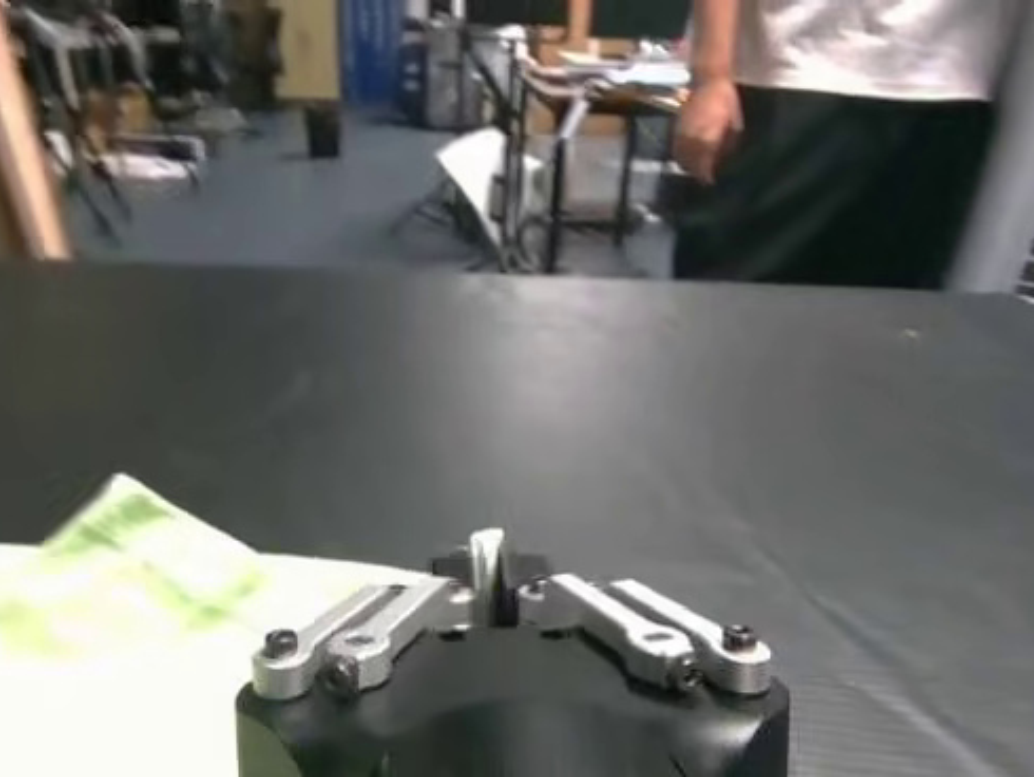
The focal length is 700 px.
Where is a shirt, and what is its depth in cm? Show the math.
Position in the image: (902, 49)
Edge pixels: (737, 50), (1003, 50)
Size in pixels = 1003 - 737 = 266 px
Actual size: about 31.8 cm
Distance = focal length * actual size / size in pixels = 700 * 31.8 / 266 = 83.7 cm
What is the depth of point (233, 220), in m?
3.564
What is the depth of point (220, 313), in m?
0.453
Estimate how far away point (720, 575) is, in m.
0.254
